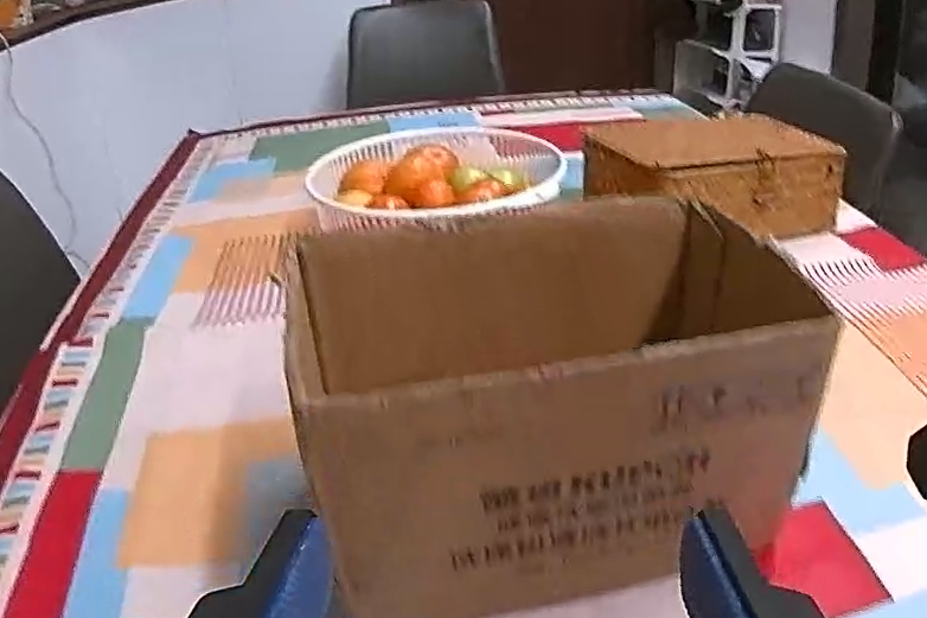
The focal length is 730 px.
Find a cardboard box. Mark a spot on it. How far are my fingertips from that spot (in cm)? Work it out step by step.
Where the fingertips would meet: pixel (504, 528), depth ≈ 13.1 cm
Cardboard box: pixel (516, 401), depth ≈ 26.7 cm
Ahead = object depth − fingertip depth = 26.7 − 13.1 = 13.6 cm
Right of the fingertips ≈ 0.4 cm
Down from the fingertips ≈ -1.2 cm
Total distance = √(ahead² + right² + down²) = √(13.6² + 0.4² + (-1.2)²) = 13.7 cm
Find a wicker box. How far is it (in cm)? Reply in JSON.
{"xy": [773, 176], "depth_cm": 67.2}
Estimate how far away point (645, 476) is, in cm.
30.7
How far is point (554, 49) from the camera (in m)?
2.482
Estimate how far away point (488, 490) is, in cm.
28.9
